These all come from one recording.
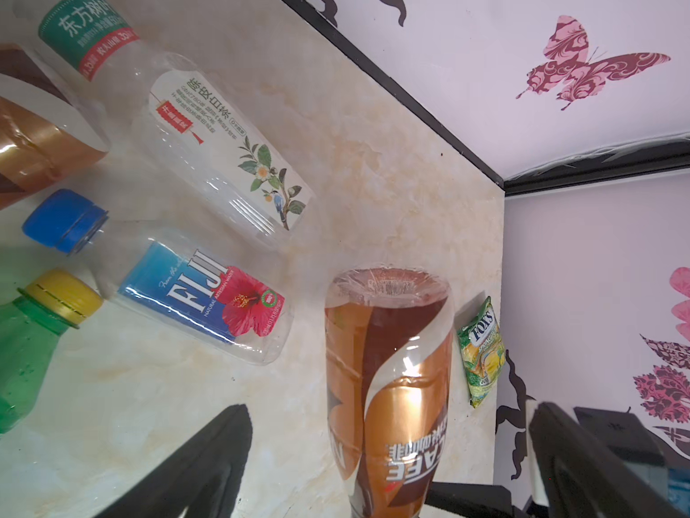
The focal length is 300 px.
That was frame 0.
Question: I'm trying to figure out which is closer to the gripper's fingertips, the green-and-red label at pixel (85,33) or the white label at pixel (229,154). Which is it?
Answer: white label

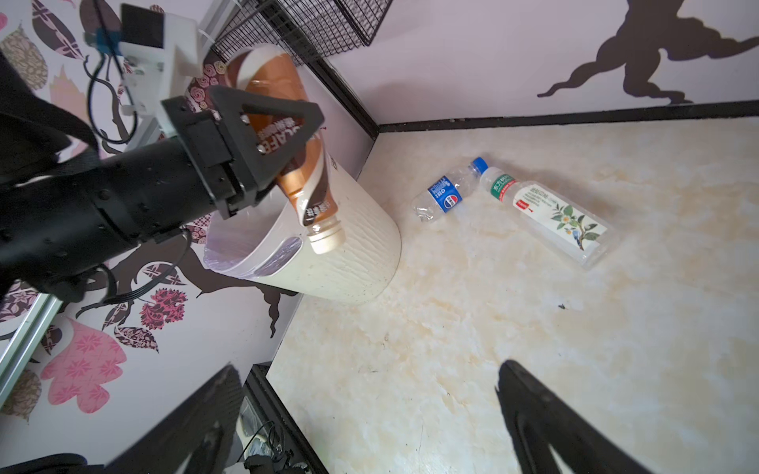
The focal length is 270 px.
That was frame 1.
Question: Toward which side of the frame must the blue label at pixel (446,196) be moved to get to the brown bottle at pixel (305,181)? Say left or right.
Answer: left

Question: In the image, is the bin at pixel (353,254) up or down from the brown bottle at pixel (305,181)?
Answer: down

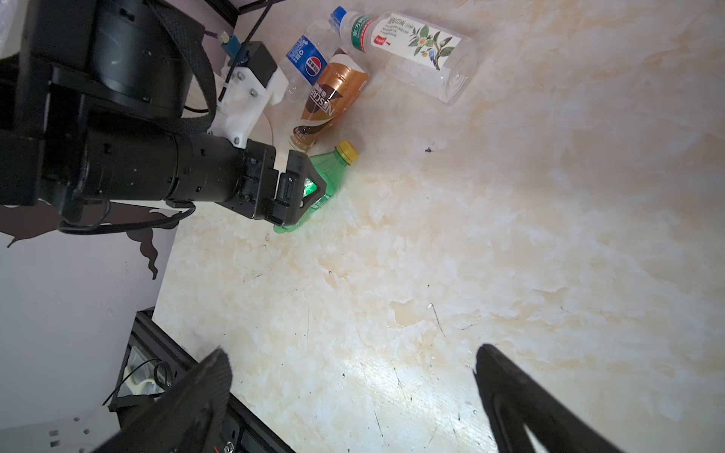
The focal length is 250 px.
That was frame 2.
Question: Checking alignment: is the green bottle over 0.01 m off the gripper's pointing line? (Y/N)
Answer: Y.

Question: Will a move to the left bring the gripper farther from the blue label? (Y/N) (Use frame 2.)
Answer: N.

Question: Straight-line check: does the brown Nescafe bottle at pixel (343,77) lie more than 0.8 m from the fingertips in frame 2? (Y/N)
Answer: N.

